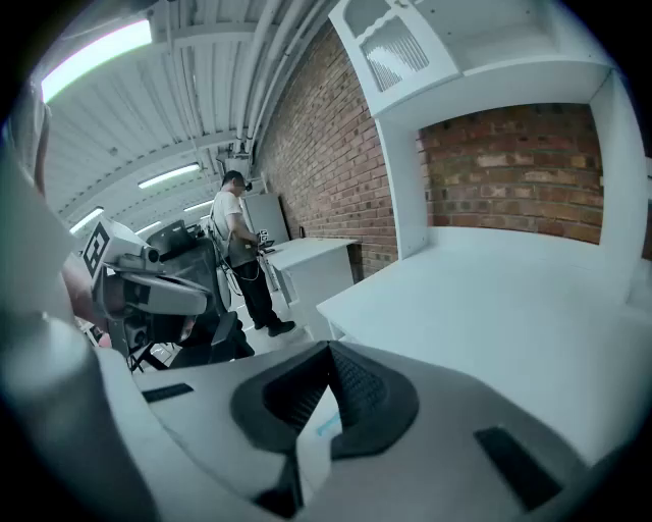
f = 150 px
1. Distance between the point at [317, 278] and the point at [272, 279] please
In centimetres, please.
The vector from the point at [317, 278] to the point at [272, 279] has a length of 161.0 cm.
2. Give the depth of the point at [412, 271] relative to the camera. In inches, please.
In this image, the depth of the point at [412, 271] is roughly 17.2 in.
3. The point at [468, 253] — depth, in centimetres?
From where the picture was taken, the point at [468, 253] is about 44.7 cm away.
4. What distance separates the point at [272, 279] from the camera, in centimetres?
The point at [272, 279] is at a depth of 241.1 cm.
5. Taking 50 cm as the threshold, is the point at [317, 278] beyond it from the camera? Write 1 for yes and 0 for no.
1
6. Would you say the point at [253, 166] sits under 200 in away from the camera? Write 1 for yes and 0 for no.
1
